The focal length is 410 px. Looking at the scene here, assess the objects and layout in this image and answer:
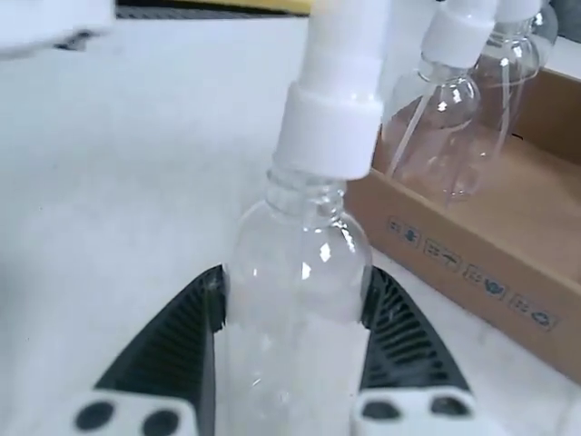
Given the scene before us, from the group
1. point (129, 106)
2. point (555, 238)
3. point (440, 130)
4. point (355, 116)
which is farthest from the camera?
point (129, 106)

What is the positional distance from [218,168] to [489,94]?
0.579 feet

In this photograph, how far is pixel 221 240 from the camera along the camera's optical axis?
249 mm

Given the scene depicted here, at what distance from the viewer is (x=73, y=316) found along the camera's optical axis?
0.712ft

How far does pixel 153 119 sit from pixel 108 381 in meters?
0.29

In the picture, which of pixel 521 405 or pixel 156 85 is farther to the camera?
pixel 156 85

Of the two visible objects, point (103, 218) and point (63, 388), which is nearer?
point (63, 388)

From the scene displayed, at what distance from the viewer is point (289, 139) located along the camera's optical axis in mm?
88

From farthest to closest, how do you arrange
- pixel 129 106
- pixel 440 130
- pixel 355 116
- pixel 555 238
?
pixel 129 106
pixel 555 238
pixel 440 130
pixel 355 116

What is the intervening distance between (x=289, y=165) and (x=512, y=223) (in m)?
0.21

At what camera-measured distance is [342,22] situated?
0.08 m

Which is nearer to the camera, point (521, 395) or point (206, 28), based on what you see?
point (521, 395)

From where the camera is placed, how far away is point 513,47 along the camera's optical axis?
0.644 feet

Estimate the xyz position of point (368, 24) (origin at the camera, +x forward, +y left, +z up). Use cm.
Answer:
(7.7, -1.3, 3.6)

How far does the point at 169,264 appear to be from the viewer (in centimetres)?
23.8

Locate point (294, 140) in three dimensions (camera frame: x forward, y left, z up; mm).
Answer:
(87, 1, 17)

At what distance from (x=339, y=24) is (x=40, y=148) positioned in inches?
12.06

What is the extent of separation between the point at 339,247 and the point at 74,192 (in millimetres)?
239

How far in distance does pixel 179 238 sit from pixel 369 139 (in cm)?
18.7

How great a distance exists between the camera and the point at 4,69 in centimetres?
38.1

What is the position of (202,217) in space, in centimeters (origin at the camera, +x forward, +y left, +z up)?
(26.0, 6.1, 0.1)

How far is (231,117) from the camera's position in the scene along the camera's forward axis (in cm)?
32.9

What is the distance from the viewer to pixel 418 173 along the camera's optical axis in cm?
19.7
